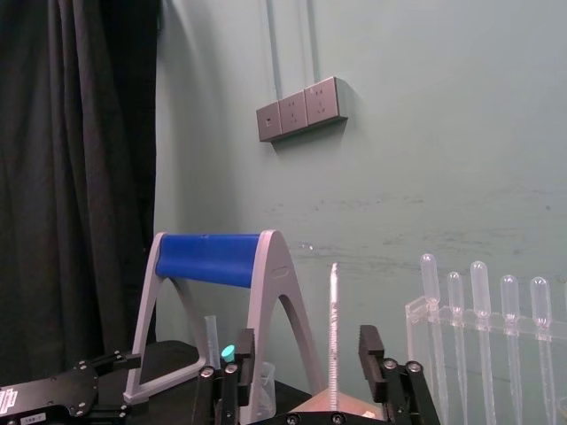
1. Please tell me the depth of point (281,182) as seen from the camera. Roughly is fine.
0.94 m
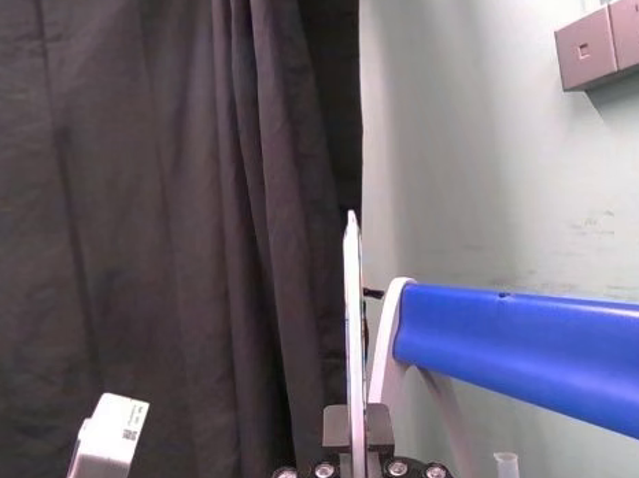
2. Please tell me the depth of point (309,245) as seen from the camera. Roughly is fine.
0.90 m
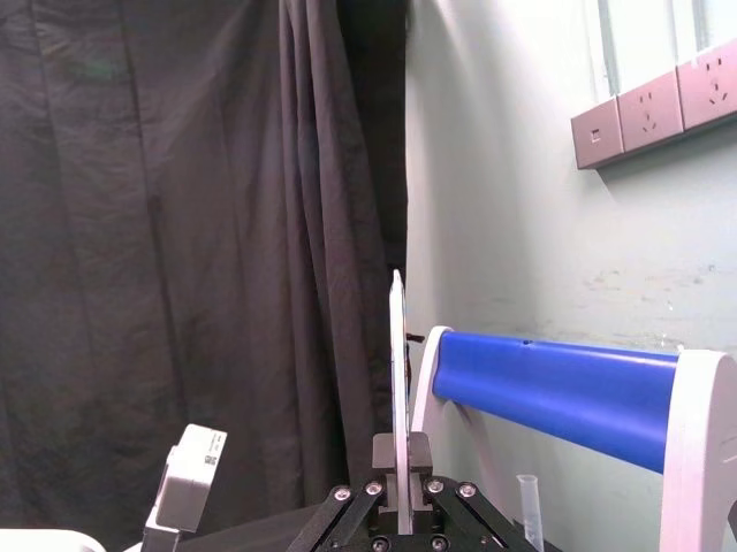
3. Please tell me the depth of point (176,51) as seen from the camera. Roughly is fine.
1.10 m
